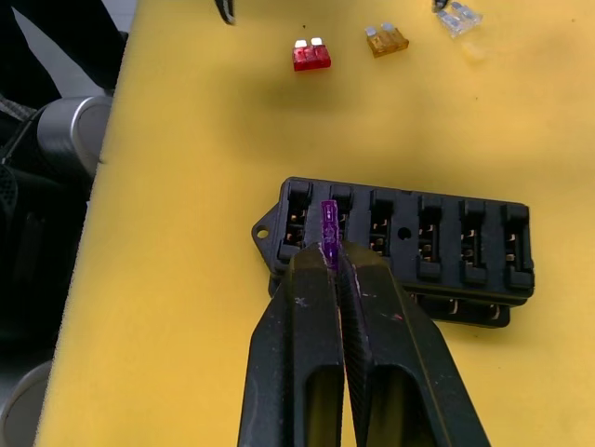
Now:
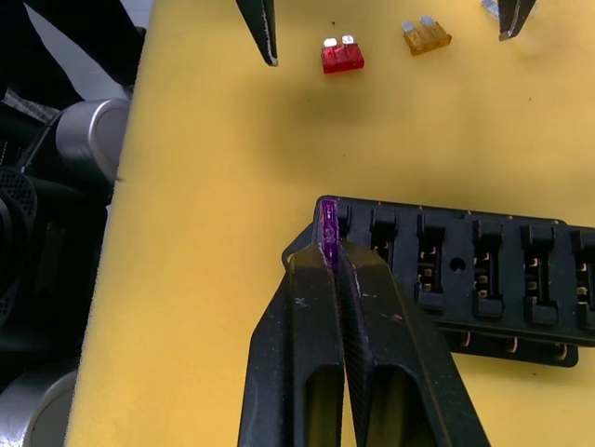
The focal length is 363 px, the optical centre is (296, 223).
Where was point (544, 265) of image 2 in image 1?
[478, 235]
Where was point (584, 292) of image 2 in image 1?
[512, 259]
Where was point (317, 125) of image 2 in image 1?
[287, 116]
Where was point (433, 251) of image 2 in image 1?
[384, 223]
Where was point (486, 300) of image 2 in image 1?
[427, 262]
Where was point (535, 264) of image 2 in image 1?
[471, 234]
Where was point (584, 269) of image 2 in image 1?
[512, 239]
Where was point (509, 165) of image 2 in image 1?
[457, 154]
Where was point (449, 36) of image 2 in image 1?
[407, 41]
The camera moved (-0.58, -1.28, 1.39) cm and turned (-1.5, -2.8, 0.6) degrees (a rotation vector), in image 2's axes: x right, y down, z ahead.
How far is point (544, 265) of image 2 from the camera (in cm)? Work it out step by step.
Same point in image 1: (478, 235)
Lens distortion: small
Without the rotation = (478, 235) rotated by (1.5, 2.8, -0.6) degrees = (501, 224)
Shift in x = 501 - 544 = -43 px
Pixels from centre = 501 - 296 = 205 px
Depth = (focal length * move right - pixels from centre * move ahead) / shift = (363 * (-0.58) - 205 * 1.39) / (-43) = (-210.54 - 284.95) / (-43) = -495.49 / (-43) = 11.5 cm
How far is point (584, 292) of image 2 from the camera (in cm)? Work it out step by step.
Same point in image 1: (512, 259)
Lens distortion: too large to triangulate
Depth ≈ 10.5 cm
